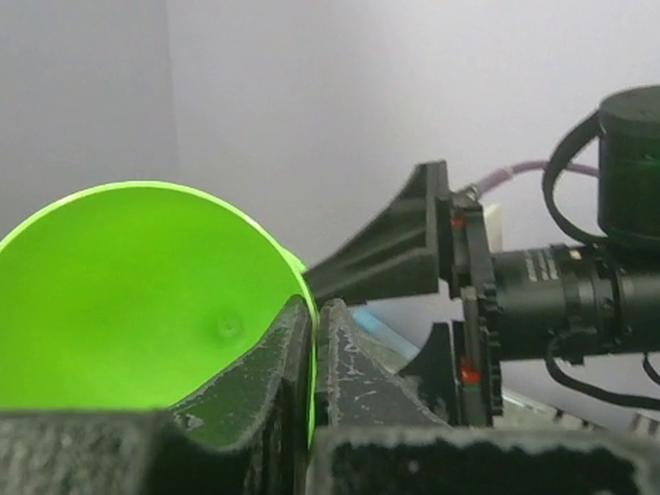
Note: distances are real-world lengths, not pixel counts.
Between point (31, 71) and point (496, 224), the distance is 59 centimeters.
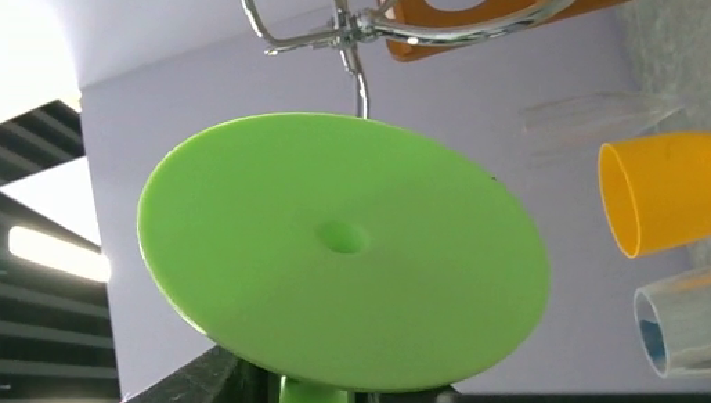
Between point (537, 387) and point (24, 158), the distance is 250 centimeters.
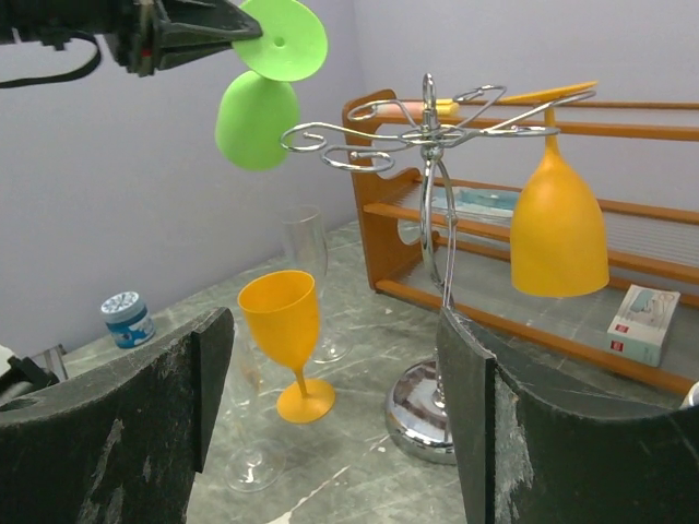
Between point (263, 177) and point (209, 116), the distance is 15 centimeters.
